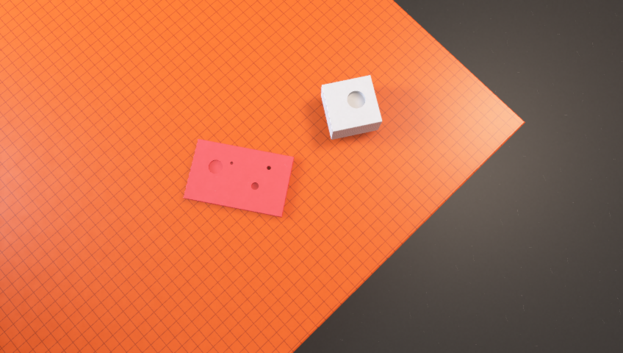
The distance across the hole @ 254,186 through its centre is 1 centimetre.
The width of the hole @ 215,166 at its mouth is 2 centimetres.
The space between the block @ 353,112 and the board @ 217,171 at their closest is 6 centimetres.
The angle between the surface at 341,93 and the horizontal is 0 deg.
